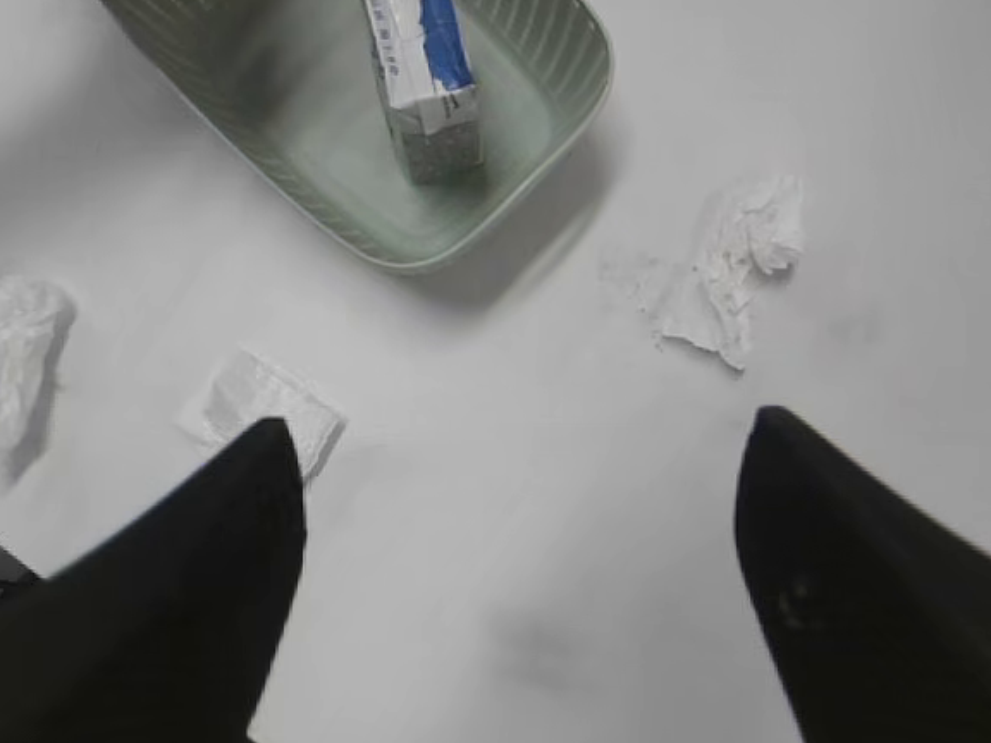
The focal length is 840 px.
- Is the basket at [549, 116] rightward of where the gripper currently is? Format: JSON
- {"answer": true}
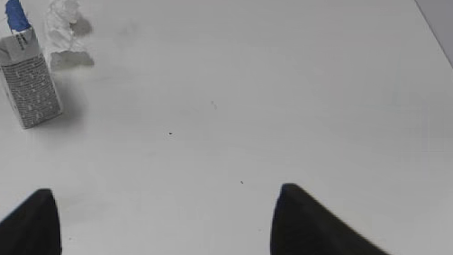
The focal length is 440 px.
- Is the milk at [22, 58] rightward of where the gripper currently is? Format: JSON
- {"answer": false}
